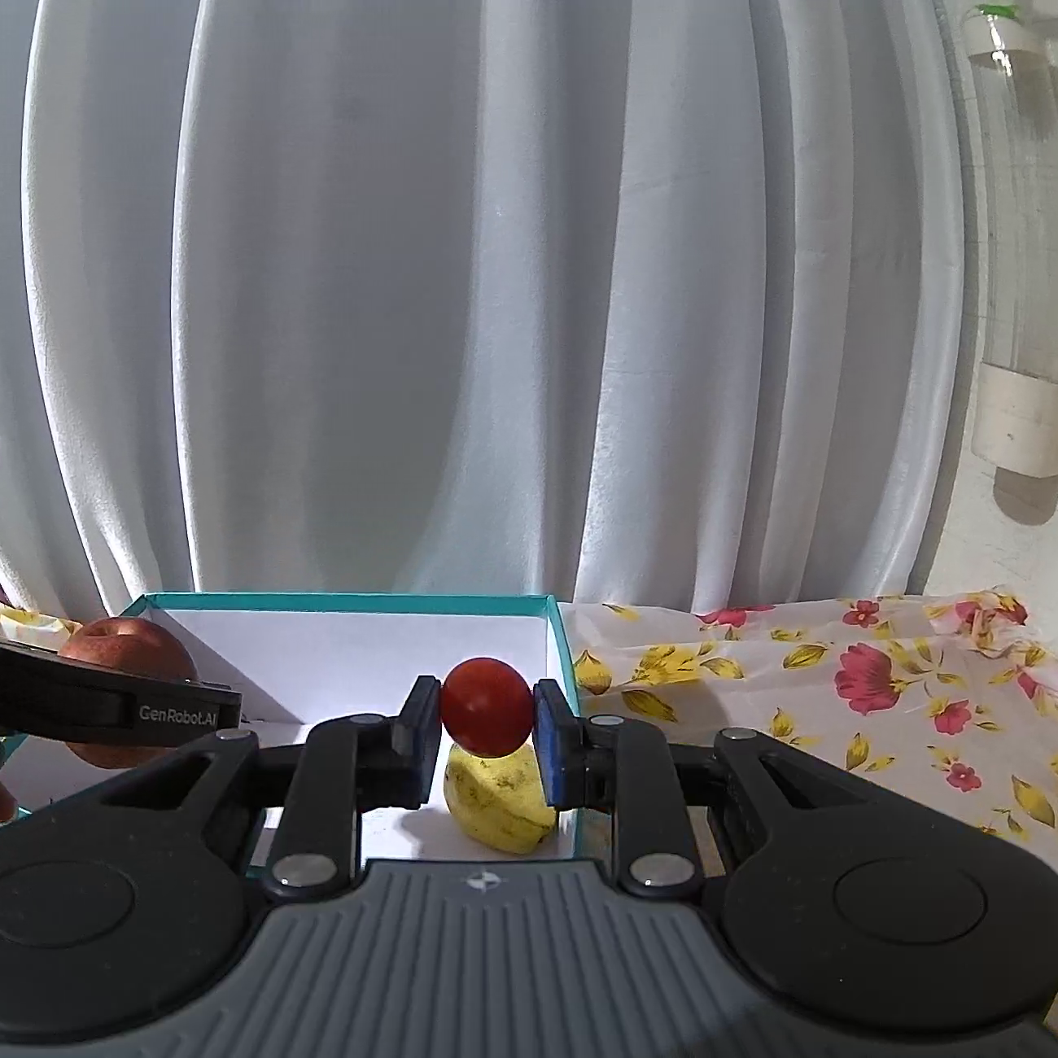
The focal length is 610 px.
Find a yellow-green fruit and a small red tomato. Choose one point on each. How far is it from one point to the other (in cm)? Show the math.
Yellow-green fruit: at (496, 798), depth ≈ 29.7 cm
Small red tomato: at (486, 703), depth ≈ 12.7 cm
Offset in the image plane ≈ 9.7 cm
Depth offset = 29.7 − 12.7 = 17.0 cm
Total distance = √(offset in the image plane² + depth offset²) = √(9.7² + 17.0²) = 19.6 cm
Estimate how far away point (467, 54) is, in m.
0.353
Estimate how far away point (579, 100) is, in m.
0.374
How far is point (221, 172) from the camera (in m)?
0.344
